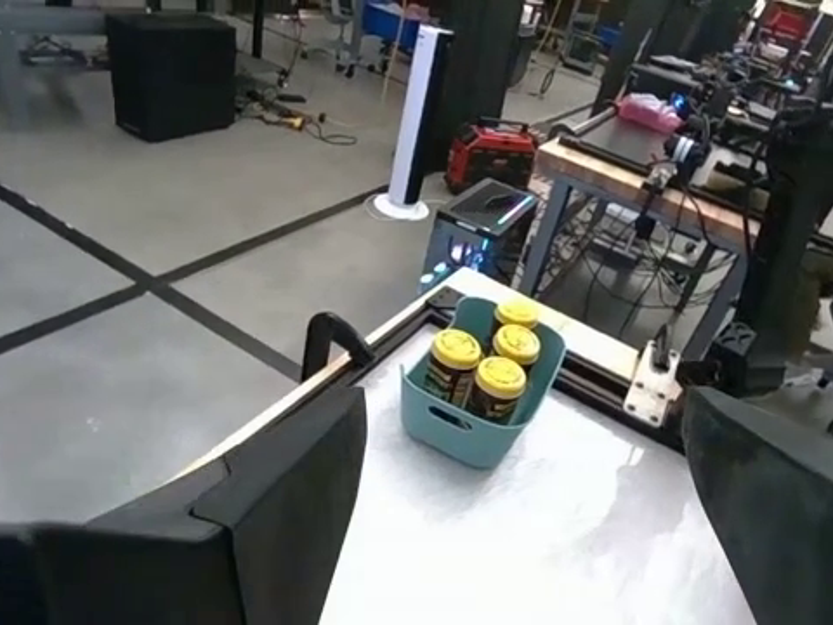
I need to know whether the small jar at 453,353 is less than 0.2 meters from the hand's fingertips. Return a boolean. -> false
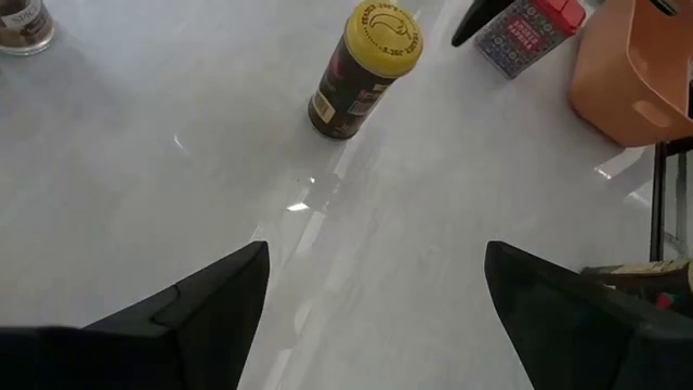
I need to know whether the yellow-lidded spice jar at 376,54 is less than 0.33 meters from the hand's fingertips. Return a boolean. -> true
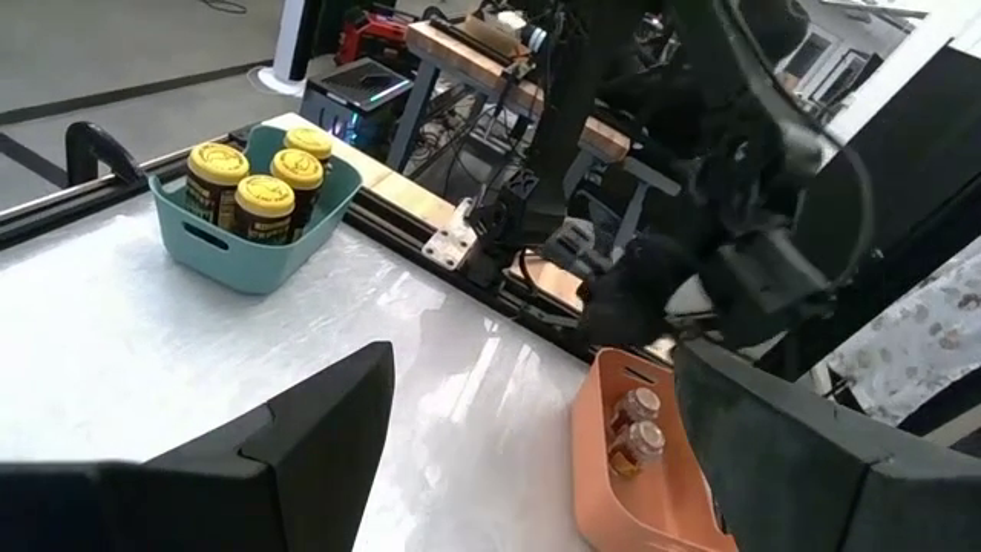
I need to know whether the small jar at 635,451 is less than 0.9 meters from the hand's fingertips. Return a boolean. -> true
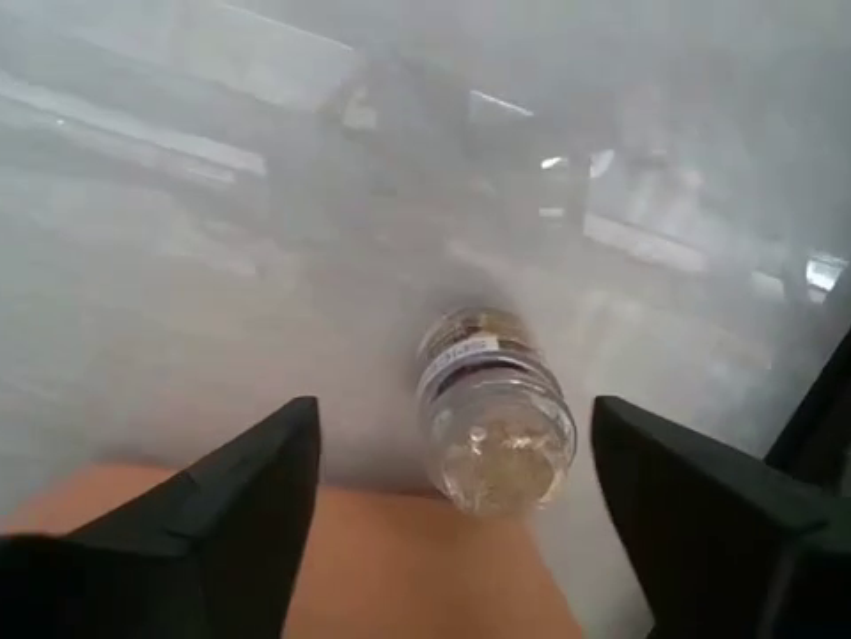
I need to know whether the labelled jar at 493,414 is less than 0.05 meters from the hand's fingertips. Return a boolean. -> true
